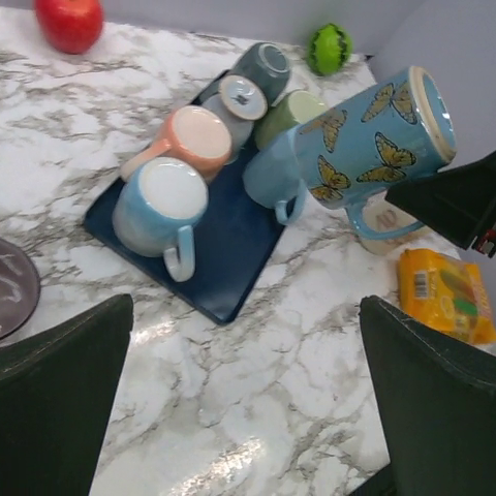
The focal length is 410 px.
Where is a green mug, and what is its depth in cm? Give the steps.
Location: (299, 107)
Edge pixels: (255, 133), (317, 96)
Size in pixels = √((317 − 255)² + (133 − 96)²) = 72 px
Physical size ≈ 10.6 cm
Depth = focal length × physical size ÷ size in pixels = 410 × 10.6 ÷ 72 = 60.4 cm
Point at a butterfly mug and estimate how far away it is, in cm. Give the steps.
Location: (389, 134)
Edge pixels: (316, 198), (452, 128)
Size in pixels = √((452 − 316)² + (198 − 128)²) = 153 px
Physical size ≈ 12.2 cm
Depth = focal length × physical size ÷ size in pixels = 410 × 12.2 ÷ 153 = 32.7 cm
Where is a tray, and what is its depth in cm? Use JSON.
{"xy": [237, 231], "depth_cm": 55.3}
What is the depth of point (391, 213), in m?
0.605
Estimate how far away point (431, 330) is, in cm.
10.7
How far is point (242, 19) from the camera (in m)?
0.670
